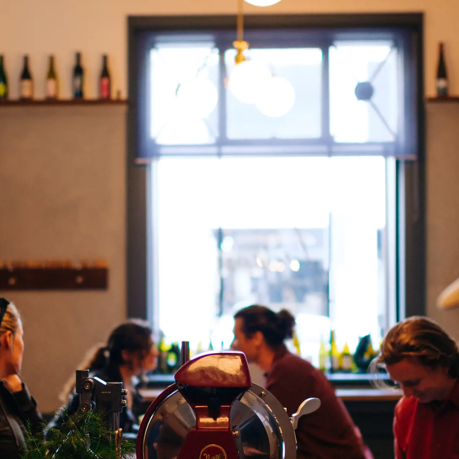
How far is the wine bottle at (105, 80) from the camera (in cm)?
625.4
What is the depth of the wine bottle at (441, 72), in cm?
623.4
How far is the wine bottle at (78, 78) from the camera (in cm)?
629.7
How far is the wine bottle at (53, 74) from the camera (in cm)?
630.1
